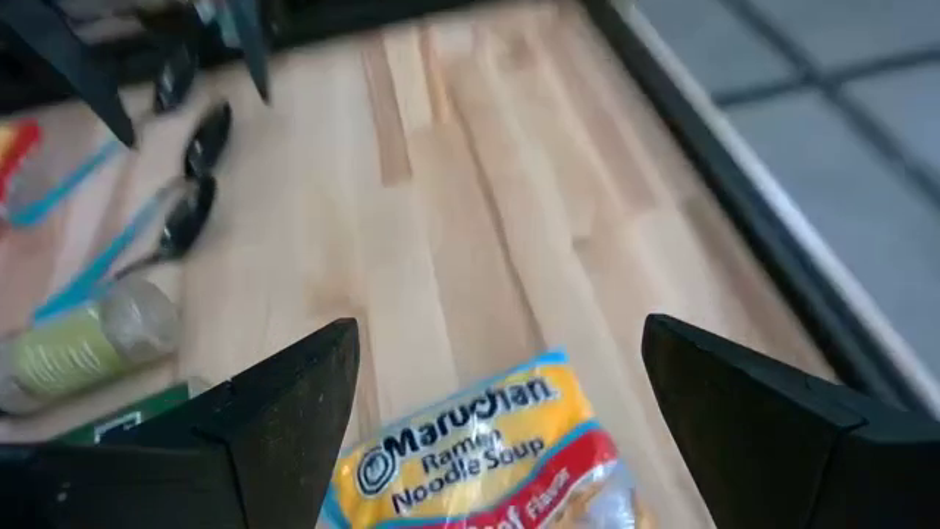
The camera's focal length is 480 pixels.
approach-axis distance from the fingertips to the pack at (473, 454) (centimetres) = 6
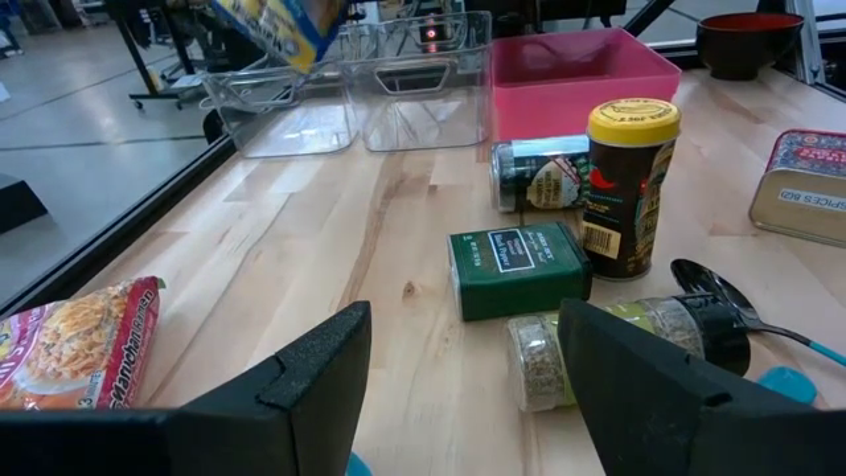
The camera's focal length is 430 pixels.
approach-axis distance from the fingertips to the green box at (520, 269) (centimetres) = 14
